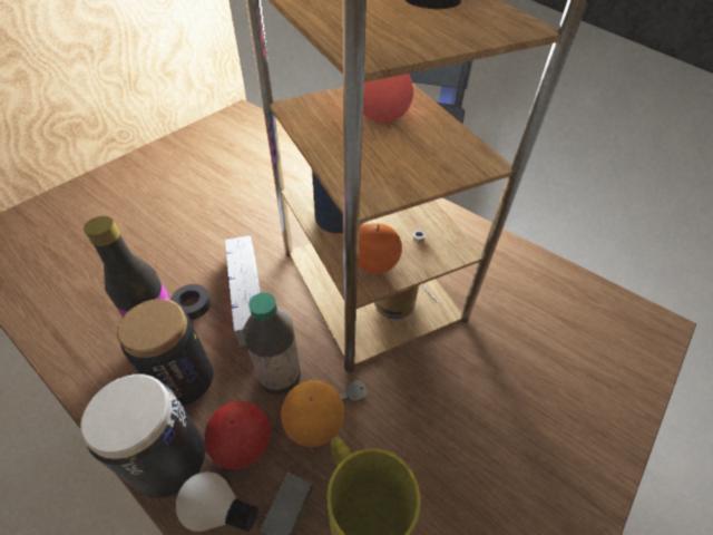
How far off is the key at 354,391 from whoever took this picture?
about 58.3 centimetres
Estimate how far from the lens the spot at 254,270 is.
about 67.3 centimetres
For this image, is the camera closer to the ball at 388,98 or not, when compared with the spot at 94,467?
yes
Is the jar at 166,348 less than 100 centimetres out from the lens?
yes
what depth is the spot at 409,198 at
about 42.5 centimetres
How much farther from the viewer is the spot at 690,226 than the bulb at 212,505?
about 141.7 centimetres
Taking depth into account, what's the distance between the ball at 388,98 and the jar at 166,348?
about 36.8 centimetres
